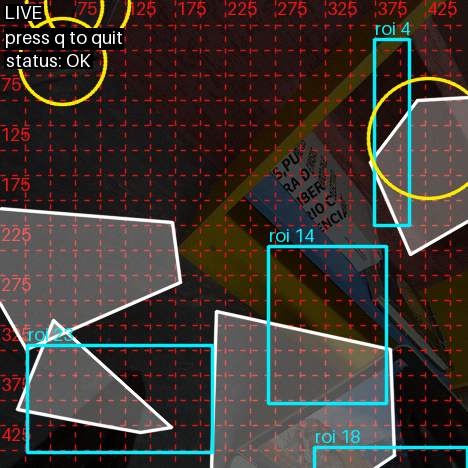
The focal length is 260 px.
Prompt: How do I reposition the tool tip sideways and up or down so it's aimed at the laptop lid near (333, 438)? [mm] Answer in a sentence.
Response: Adjust 66 mm right and 203 mm down.

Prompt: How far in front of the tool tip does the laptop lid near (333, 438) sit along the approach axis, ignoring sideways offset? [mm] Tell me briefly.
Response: 85 mm from the fingertips.

